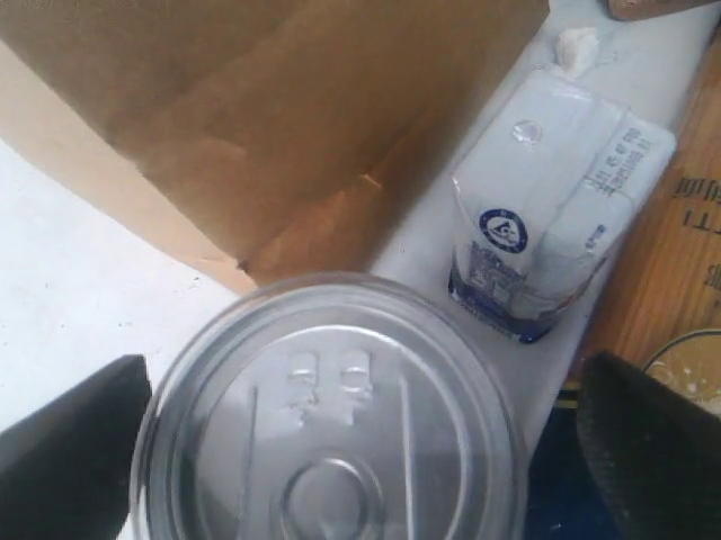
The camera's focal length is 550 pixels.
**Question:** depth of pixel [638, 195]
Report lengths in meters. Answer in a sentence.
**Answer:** Seen from the camera, pixel [638, 195] lies at a depth of 0.136 m.

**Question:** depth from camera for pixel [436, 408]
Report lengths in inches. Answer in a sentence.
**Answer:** From where the picture was taken, pixel [436, 408] is about 4.3 in away.

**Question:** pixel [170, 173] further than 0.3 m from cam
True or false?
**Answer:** false

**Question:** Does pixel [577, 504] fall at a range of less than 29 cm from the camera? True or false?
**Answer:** true

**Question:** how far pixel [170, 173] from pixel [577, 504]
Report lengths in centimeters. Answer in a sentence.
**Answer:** Measured in 3D, the distance from pixel [170, 173] to pixel [577, 504] is 16.4 cm.

